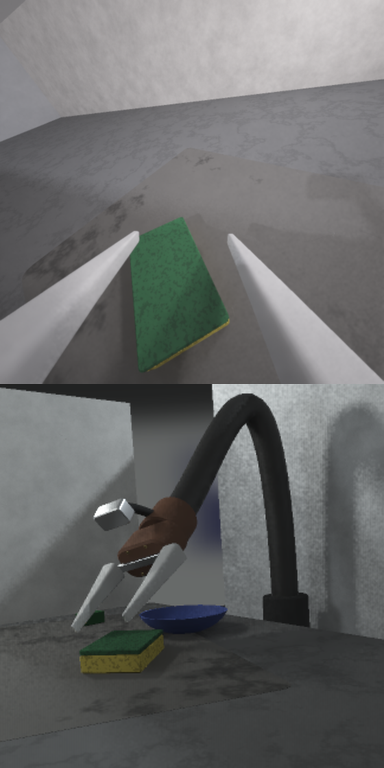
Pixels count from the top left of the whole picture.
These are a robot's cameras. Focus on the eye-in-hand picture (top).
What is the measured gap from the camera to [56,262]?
20.5cm

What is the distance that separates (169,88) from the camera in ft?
2.373

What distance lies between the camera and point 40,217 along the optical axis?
0.946 feet

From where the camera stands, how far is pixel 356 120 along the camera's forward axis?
31.3cm

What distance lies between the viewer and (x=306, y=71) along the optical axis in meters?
0.504

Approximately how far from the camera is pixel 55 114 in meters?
1.195

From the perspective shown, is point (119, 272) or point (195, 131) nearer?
point (119, 272)

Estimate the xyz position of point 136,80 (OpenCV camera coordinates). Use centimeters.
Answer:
(-29.0, -58.1, 75.7)

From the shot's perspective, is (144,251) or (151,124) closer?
(144,251)

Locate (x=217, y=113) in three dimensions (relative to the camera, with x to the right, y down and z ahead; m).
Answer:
(0.090, -0.282, 0.525)

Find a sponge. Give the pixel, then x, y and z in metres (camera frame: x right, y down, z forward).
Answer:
[171,295], at (-0.017, 0.089, 0.126)

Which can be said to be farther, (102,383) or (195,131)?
(195,131)

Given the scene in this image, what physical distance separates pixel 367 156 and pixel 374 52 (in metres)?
0.471

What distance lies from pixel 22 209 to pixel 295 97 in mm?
819

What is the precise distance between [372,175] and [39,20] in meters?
1.434

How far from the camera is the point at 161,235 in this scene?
17.1cm

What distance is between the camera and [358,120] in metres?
0.311

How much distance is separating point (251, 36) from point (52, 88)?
4.355ft
